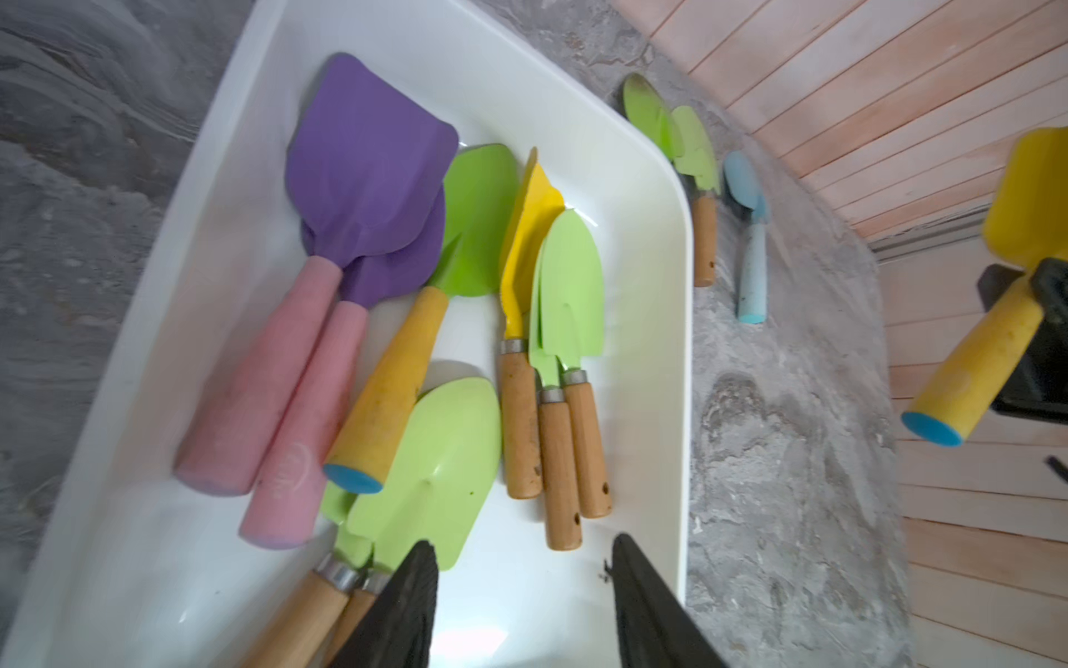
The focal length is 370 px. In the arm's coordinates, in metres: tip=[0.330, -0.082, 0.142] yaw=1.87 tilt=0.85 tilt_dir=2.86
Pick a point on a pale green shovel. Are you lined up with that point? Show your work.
Pale green shovel: pixel (428, 463)
Where the gripper would land if lowered straight down: (411, 492)
Gap right in the picture ≈ 0.008 m
Gap up in the picture ≈ 0.013 m
Picture right, in the arm's axes = (cos(yaw), sin(yaw)) = (cos(1.87), sin(1.87)) = (-0.295, 0.956)
Picture up, in the arm's axes = (-sin(yaw), cos(yaw)) = (-0.956, -0.295)
Move = gap right × picture right + gap up × picture up = 0.008 × (-0.295, 0.956) + 0.013 × (-0.956, -0.295) = (-0.015, 0.004) m
New position = tip + move = (0.330, -0.082) + (-0.015, 0.004) = (0.315, -0.078) m
Distance to move = √((-0.015)² + 0.004²) = 0.016 m
Lined up (within 0.02 m)? 0.016 < 0.02, so yes
